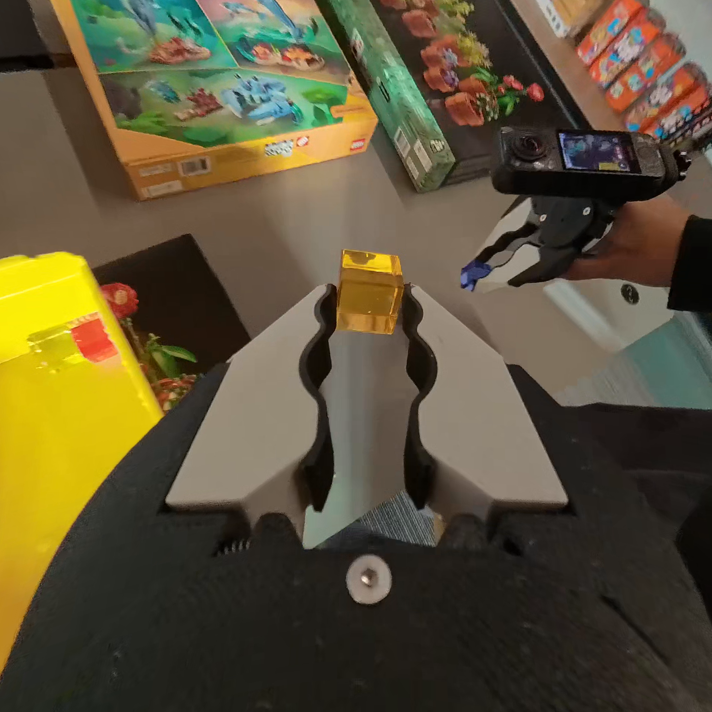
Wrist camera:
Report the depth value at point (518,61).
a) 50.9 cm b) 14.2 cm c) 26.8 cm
a)
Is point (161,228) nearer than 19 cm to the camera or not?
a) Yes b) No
b)
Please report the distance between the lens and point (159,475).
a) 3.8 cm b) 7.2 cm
b)
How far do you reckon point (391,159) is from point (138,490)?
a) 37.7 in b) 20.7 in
b)
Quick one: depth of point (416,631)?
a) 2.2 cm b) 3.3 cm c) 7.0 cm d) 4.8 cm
d)
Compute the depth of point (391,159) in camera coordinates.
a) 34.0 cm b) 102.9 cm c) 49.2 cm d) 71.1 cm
c)
